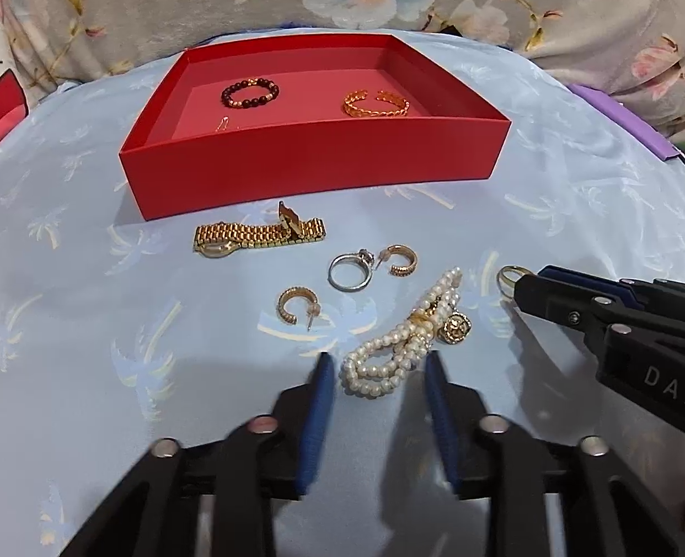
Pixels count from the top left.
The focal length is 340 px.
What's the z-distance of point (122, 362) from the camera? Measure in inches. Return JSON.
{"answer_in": 4.9}
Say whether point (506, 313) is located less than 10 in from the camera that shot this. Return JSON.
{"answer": true}
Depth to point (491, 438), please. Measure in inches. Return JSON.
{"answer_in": 2.7}
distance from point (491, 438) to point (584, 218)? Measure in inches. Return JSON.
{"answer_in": 8.7}
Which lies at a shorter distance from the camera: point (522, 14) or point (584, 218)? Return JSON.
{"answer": "point (584, 218)"}
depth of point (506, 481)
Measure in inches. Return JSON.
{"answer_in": 2.1}
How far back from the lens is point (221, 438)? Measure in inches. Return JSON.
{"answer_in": 4.3}
